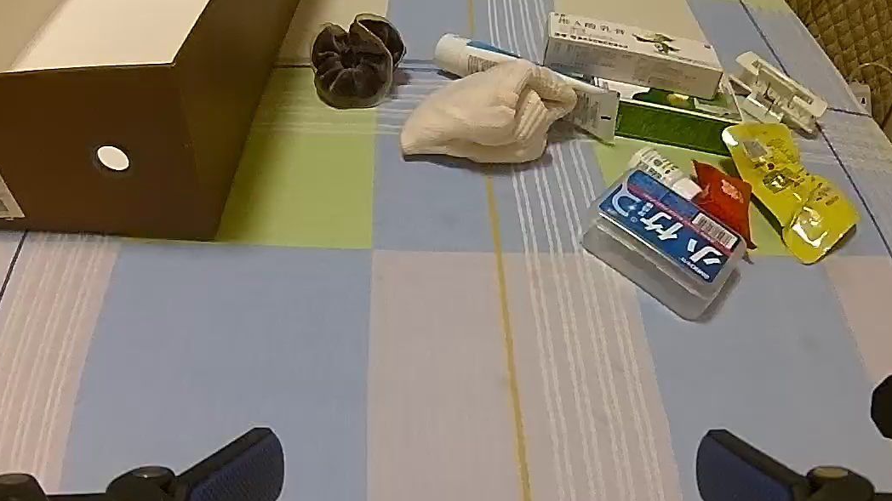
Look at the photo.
Quick question, how long is the blue label at (656, 214) (centimeters)? Digits only.
Answer: 7.3
I need to know which of the white cloth at (495, 115) and the brown box at (83, 76) is farther from the camera.
Answer: white cloth
How much is the width of the white cloth at (495, 115) (centimeters)? Digits only.
Answer: 5.4
Which lies at a shorter distance from the camera: the black scrunchie at (353, 65) or the blue label at (656, 214)?
Answer: blue label
From the image, estimate how long the white cloth at (495, 115) really is. Report lengths in centimeters. Digits only.
Answer: 9.5
Roughly how far is the white cloth at (495, 115) from the blue label at (656, 214) in the actual scene (centimeters)? Digits only.
Answer: 10.3
